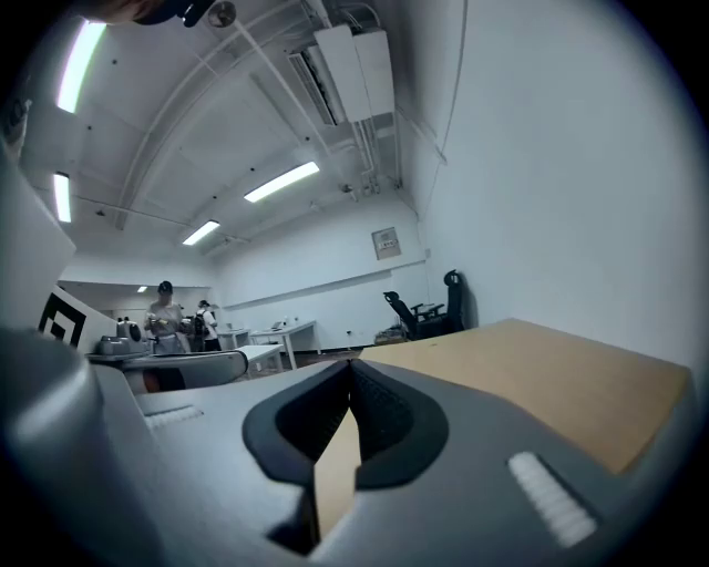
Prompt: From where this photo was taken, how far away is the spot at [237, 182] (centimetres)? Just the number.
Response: 222.0

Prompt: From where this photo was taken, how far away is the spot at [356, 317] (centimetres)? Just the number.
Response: 313.4

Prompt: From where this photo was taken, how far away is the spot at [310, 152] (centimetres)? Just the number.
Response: 202.3

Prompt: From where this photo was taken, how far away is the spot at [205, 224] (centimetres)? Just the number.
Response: 226.4

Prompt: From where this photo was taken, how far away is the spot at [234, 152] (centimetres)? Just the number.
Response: 169.6

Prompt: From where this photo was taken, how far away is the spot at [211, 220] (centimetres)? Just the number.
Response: 225.3

